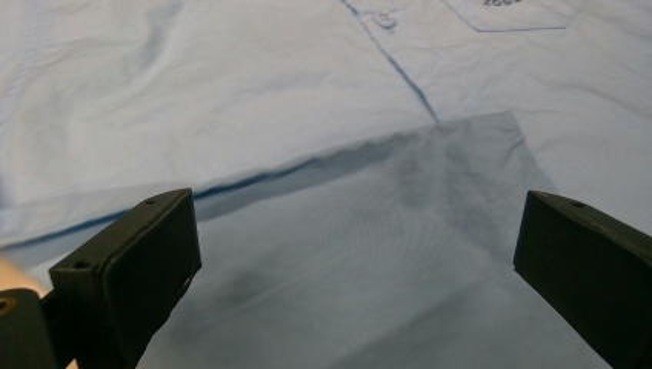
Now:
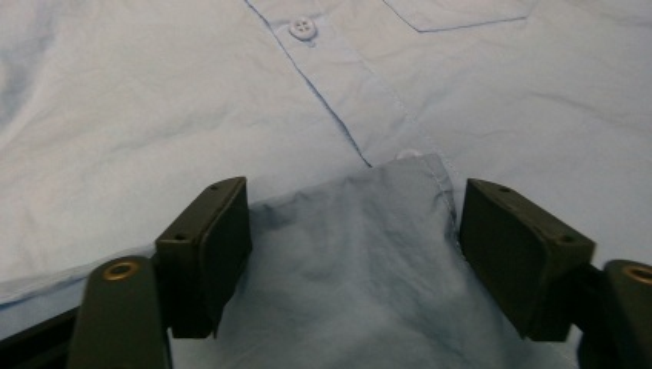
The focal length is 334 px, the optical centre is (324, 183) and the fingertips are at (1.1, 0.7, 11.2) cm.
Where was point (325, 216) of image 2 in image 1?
[416, 155]
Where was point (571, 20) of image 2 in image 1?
[602, 33]
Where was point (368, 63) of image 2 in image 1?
[438, 50]
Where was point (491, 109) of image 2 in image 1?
[537, 94]
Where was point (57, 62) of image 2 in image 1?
[185, 25]
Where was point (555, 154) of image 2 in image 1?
[589, 132]
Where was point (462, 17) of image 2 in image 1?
[512, 23]
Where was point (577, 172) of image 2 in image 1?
[606, 147]
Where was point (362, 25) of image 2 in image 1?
[431, 21]
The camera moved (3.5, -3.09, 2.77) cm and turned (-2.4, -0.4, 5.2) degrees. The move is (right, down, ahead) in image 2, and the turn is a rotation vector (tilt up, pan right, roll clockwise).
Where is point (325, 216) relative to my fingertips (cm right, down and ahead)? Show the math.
Same point in image 1: (416, 155)
Lens distortion: small
Without the rotation = (416, 155) rotated by (2.4, 0.4, -5.2) degrees = (415, 132)
Disparity in x = 415 − 325 = 90 px
Pixels from centre = 415 − 324 = 91 px
Depth = (focal length × move right − pixels from centre × move ahead) ÷ disparity = (334 × 3.5 − 91 × 2.77) ÷ 90 = (1169 − 252.07) ÷ 90 = 916.93 ÷ 90 = 10.2 cm
Right of the camera = (x − centre x) × depth ÷ focal length = (325 − 324) × 10.2 ÷ 334 = 0.0 cm
Down from the camera = (y − centre y) × depth ÷ focal length = (216 − 183) × 10.2 ÷ 334 = 1.0 cm
Offset = (right, down, depth) − fingertips = (0.0, 1.0, 10.2) − (1.1, 0.7, 11.2) = (-1.1, 0.3, -1.0) cm
Would closing now pinch that exact spot? yes
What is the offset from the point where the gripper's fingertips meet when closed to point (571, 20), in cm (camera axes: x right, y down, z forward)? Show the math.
Same point in image 1: (602, 33)
Lens distortion: small
Without the rotation = (602, 33) rotated by (2.4, 0.4, -5.2) degrees = (596, -11)
Disparity in y = -11 − 20 = -31 px
Pixels from centre = -11 − 183 = -194 px
Depth = (focal length × move down − pixels from centre × move ahead) ÷ disparity = (334 × (-3.09) − (-194) × 2.77) ÷ (-31) = (-1032.06 − (-537.38)) ÷ (-31) = -494.68 ÷ (-31) = 16.0 cm
Right of the camera ≈ 12.0 cm
Down from the camera ≈ -7.9 cm
Offset = (right, down, depth) − fingertips = (12.0, -7.9, 16.0) − (1.1, 0.7, 11.2) = (10.9, -8.6, 4.8) cm
Would closing now pinch that exact spot? no
